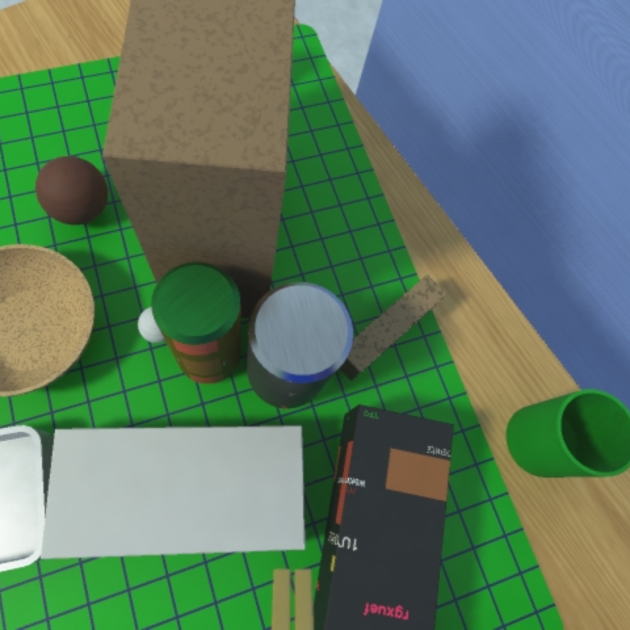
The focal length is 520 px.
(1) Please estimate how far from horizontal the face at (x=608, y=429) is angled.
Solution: 90°.
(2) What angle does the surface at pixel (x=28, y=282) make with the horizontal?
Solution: 41°.
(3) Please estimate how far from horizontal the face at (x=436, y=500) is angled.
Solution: 0°.
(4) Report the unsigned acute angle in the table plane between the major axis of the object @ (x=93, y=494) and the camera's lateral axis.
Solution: 2°.
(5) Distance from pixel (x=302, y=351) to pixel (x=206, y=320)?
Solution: 61 mm.
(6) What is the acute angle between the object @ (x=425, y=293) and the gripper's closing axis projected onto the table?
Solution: 41°.
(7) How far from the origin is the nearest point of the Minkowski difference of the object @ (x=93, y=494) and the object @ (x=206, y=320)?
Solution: 38 mm.
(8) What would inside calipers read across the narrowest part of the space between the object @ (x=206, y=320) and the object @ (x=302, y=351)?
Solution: 7 mm.
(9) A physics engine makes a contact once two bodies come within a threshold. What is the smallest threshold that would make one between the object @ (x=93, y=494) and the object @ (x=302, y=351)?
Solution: 17 mm.
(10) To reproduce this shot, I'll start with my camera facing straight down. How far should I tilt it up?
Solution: 20°.
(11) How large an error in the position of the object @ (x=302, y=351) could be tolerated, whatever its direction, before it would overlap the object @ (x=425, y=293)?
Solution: 7 mm.
